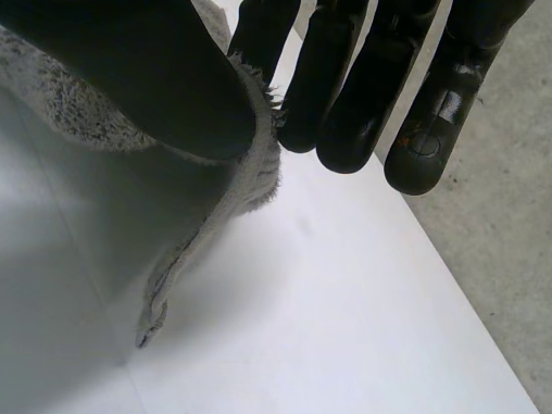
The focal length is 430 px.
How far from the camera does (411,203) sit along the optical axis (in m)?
0.65

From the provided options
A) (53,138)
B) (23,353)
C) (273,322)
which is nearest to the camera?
(23,353)

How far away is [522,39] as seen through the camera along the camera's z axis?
552 millimetres

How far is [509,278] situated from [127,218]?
0.56 m

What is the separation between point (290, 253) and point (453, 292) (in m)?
0.37

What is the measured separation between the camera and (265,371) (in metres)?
0.23

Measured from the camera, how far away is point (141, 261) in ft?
0.68

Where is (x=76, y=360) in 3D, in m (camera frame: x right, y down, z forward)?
(-0.072, 0.056, 0.159)

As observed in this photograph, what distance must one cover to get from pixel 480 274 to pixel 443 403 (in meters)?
0.29

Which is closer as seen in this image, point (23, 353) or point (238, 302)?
point (23, 353)

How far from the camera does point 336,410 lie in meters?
0.26

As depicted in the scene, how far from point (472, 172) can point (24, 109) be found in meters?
0.57

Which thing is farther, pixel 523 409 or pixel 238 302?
pixel 523 409

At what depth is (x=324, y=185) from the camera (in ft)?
1.43

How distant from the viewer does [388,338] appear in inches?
14.02

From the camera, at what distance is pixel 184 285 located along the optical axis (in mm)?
219

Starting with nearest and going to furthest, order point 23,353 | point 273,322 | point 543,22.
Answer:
1. point 23,353
2. point 273,322
3. point 543,22

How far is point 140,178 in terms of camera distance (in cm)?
23.4

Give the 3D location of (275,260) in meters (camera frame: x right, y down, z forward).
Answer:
(0.000, 0.036, 0.294)

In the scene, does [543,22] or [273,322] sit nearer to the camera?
[273,322]

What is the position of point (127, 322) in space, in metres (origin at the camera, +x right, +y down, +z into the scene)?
(-0.062, 0.048, 0.183)

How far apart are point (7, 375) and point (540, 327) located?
2.081 ft

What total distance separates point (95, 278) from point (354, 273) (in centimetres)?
24.2
